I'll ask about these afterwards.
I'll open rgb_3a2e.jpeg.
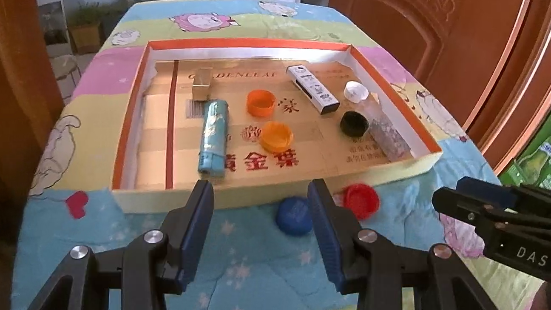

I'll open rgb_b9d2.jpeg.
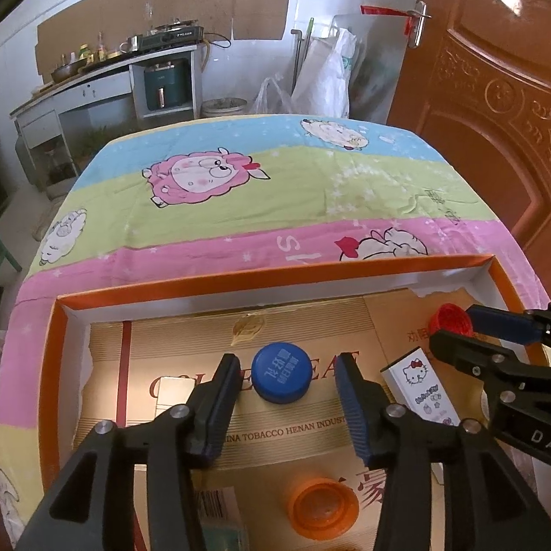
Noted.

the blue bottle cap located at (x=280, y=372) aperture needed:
1.1 inches
